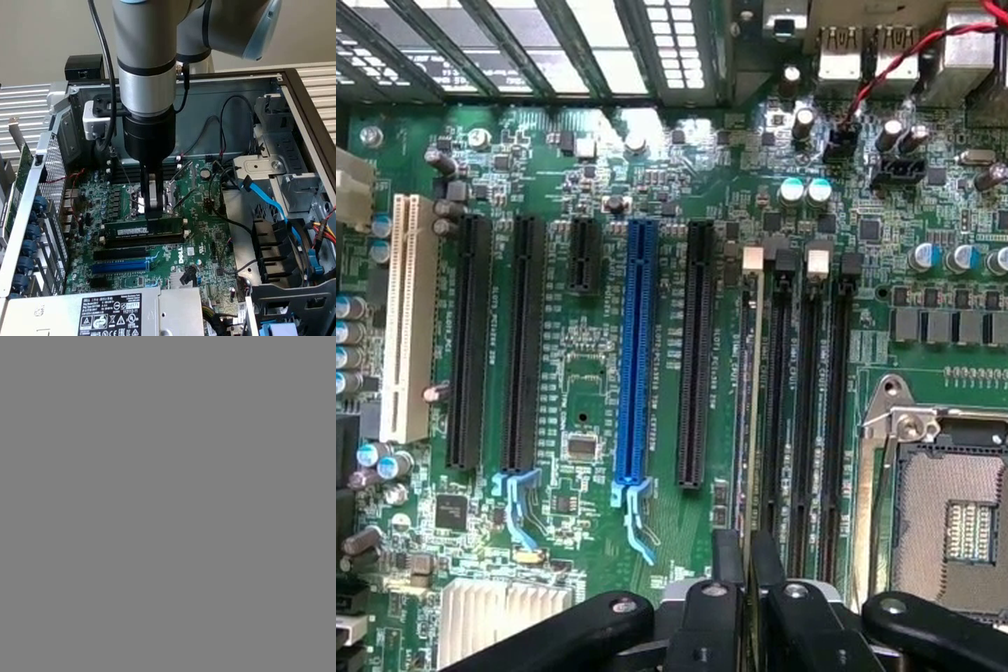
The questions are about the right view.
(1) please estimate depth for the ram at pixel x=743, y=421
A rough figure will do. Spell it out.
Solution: Nineteen centimetres
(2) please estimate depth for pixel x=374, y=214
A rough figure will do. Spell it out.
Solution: Twenty-one centimetres
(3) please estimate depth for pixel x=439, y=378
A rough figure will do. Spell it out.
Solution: Twenty centimetres
